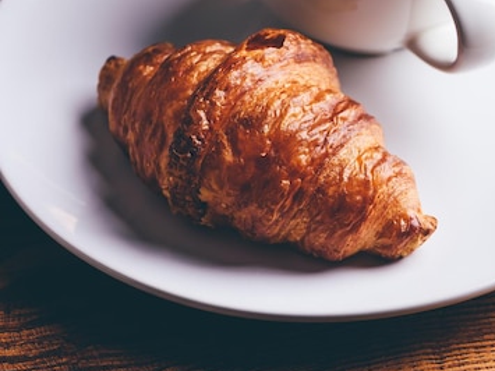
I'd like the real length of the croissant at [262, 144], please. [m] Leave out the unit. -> 0.097
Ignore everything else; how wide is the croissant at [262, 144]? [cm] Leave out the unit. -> 5.4
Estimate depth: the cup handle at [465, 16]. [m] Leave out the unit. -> 0.456
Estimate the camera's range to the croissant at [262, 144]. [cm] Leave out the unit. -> 44.6
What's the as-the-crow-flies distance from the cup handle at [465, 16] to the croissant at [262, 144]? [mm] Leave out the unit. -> 65
